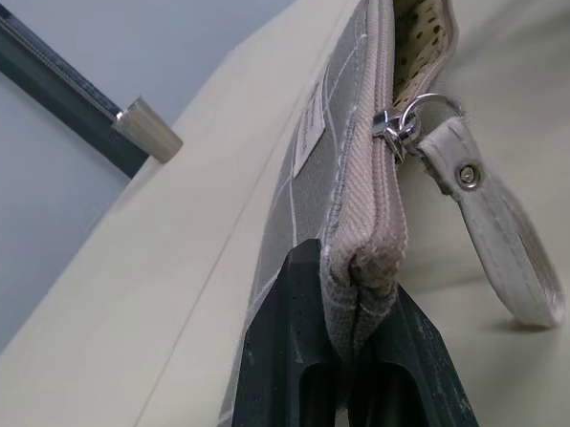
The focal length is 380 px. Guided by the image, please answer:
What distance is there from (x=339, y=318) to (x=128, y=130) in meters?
0.519

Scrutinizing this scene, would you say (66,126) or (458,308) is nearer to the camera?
(458,308)

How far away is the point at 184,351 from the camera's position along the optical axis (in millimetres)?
209

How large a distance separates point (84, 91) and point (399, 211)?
0.910 metres

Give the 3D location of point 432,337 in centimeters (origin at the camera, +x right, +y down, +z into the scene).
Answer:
(2.5, 2.1, 6.4)

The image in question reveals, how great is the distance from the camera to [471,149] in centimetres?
7.3

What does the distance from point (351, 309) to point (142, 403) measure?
190 mm

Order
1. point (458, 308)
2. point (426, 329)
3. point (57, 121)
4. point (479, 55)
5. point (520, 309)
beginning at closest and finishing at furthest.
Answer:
point (426, 329), point (520, 309), point (458, 308), point (479, 55), point (57, 121)

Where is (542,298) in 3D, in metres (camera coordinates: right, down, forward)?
(0.061, 0.020, 0.088)

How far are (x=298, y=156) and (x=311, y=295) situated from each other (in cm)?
8.9

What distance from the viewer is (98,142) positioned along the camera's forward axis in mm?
896

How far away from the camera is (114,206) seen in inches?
23.52

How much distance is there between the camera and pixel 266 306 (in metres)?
0.071

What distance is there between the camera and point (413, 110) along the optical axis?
7.8cm

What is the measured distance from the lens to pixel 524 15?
0.621 ft

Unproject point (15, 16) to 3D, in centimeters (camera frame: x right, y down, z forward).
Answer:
(-52.8, -38.8, 75.5)

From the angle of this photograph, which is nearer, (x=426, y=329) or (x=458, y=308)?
(x=426, y=329)

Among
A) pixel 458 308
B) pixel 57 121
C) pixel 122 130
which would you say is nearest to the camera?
pixel 458 308

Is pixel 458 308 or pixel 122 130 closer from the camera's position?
pixel 458 308

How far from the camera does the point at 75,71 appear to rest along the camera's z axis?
808mm

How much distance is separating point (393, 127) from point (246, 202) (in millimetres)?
207

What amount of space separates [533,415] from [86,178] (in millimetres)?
958

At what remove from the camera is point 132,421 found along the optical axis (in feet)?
0.653
